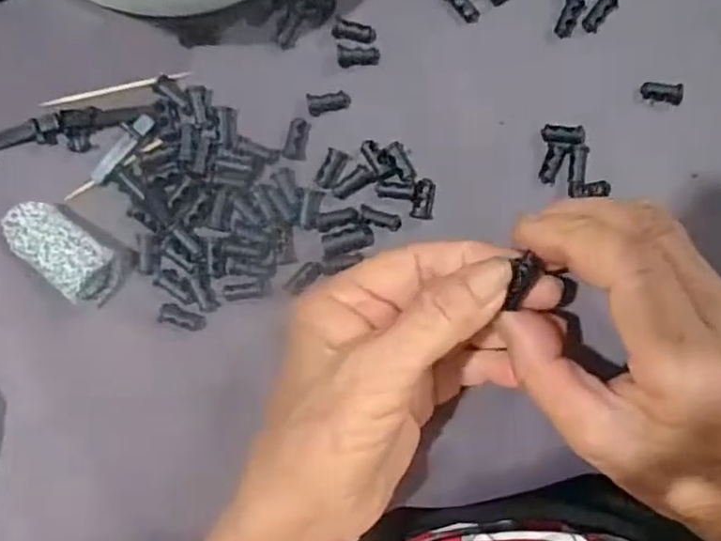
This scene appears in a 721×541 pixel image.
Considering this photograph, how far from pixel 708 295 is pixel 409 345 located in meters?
0.092

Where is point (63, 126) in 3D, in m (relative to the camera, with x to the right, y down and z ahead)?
(-0.120, -0.058, 0.281)

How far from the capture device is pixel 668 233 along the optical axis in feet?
0.638

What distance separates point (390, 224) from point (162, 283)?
9.7cm

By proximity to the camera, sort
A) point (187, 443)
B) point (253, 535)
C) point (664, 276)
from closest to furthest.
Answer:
point (664, 276) → point (253, 535) → point (187, 443)

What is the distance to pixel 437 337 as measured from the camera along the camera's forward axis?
0.201 m

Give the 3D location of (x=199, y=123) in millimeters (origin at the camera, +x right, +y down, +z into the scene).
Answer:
(-65, -60, 278)

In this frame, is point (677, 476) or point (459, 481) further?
point (459, 481)

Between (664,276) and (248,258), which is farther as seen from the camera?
(248,258)

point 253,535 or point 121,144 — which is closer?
point 253,535

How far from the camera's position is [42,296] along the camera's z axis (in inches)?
11.10

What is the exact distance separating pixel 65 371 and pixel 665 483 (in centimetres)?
23.5

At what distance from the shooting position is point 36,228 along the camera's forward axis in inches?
10.62

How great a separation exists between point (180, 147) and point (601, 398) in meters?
0.192

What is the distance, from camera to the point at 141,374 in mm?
274

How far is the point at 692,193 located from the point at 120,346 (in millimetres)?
250

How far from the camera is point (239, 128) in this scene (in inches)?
11.05

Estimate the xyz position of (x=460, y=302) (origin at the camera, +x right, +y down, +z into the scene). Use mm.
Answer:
(33, 11, 204)

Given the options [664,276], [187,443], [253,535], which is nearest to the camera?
[664,276]

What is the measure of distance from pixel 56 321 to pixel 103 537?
0.299ft

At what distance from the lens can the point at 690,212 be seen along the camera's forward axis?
0.268 m

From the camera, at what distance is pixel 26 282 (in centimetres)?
28.3

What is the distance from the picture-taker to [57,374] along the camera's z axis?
27.6 centimetres
